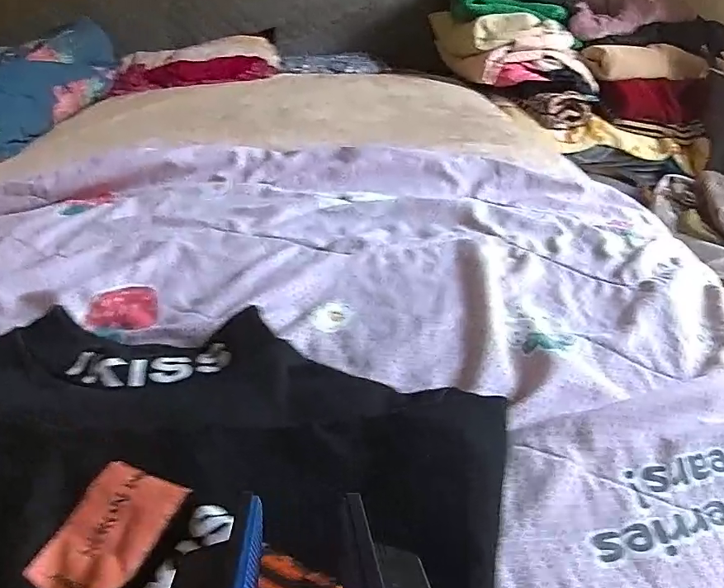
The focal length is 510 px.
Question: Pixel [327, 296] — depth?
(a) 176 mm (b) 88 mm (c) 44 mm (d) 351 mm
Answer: (d)

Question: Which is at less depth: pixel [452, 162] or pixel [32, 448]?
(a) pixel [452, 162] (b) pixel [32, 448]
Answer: (b)

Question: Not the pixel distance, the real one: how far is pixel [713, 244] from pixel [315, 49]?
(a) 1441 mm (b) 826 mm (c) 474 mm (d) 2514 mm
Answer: (a)

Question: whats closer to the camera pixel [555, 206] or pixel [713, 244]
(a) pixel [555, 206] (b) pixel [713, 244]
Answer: (a)

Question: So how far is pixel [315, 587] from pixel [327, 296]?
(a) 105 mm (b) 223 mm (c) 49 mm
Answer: (b)

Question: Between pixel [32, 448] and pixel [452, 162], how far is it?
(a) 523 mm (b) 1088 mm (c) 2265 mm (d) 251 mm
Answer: (a)

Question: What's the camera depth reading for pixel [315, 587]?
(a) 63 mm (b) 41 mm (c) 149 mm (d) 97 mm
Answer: (c)

